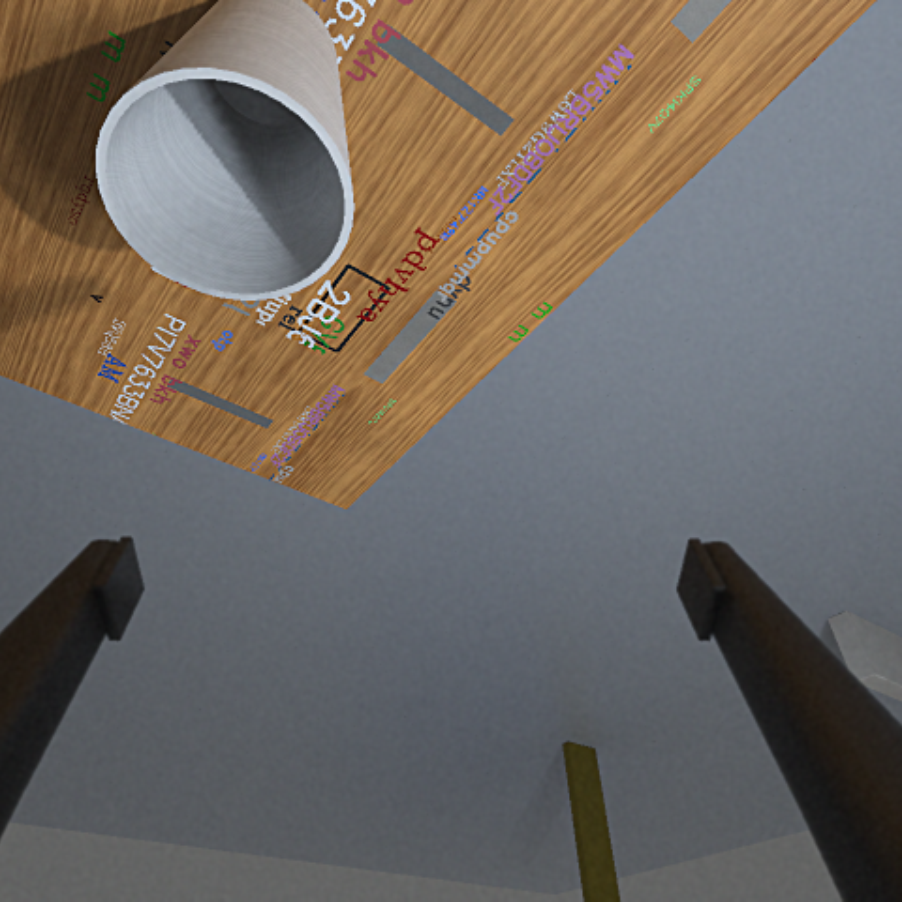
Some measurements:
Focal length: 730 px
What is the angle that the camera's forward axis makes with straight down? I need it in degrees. 49 degrees
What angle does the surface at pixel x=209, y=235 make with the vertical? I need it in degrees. 7 degrees
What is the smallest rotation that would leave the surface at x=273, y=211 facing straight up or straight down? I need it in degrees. 83 degrees
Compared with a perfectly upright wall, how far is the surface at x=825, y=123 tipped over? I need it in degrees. 90 degrees
